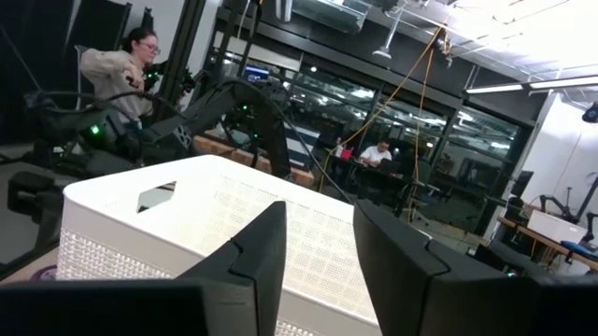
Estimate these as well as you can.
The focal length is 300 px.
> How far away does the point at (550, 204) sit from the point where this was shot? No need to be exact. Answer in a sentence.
The scene depth at the point at (550, 204) is 11 ft.
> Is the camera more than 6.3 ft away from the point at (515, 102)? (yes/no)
yes
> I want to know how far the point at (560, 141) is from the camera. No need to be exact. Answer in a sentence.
Seen from the camera, the point at (560, 141) lies at a depth of 12 ft.
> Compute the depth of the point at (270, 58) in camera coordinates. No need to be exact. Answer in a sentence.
The point at (270, 58) sits 14 ft from the camera.
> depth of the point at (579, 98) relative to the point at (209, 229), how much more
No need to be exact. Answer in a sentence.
Behind the point at (209, 229), at a greater camera distance, sits the point at (579, 98), by 11 ft.
